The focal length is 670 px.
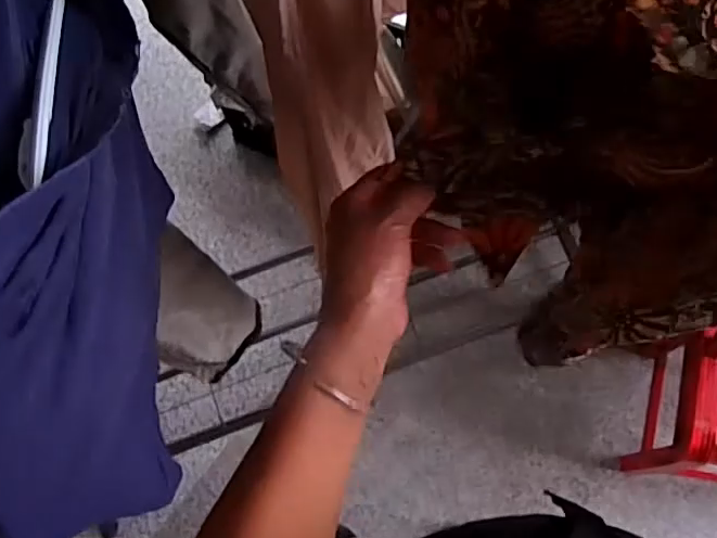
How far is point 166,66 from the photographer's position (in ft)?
5.905

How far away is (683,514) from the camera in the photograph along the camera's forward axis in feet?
4.075

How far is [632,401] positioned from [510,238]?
3.482 feet

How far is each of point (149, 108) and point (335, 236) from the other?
1.461m

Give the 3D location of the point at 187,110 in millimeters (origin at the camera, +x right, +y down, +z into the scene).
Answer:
(-465, -422, 1705)

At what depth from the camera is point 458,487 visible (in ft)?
4.345

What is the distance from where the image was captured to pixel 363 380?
38.5 cm

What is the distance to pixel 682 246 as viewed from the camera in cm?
39.1

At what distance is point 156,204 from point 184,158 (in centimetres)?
128.1

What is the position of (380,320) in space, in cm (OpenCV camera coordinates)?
(1.3, 3.0, 39.0)

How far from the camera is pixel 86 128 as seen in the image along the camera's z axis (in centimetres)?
30.9

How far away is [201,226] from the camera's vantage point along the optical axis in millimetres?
1541

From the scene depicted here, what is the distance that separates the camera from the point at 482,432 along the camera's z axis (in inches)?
53.16

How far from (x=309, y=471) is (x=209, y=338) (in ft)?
1.601

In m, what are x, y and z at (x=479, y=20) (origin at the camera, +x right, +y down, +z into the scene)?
(0.069, -0.158, 0.394)

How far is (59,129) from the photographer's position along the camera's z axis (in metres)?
0.299
